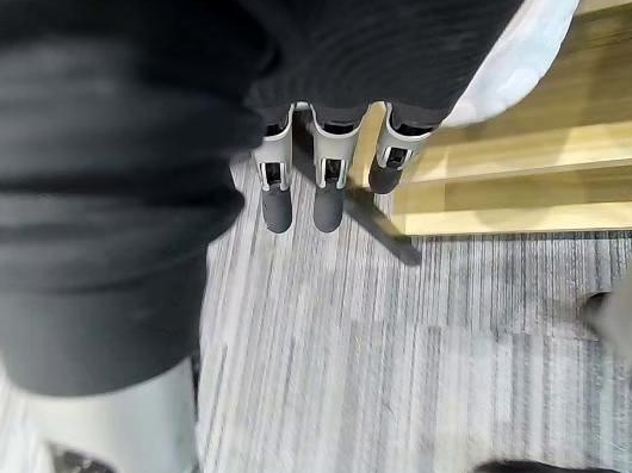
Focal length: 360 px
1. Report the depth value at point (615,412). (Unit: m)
0.467 m.
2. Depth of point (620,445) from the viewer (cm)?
45.6 cm.
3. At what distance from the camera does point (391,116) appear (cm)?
12.7 cm.
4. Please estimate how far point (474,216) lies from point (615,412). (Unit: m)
0.304 m.
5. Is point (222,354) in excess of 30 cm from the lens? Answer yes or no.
Yes.
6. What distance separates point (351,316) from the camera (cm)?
67.1 cm.
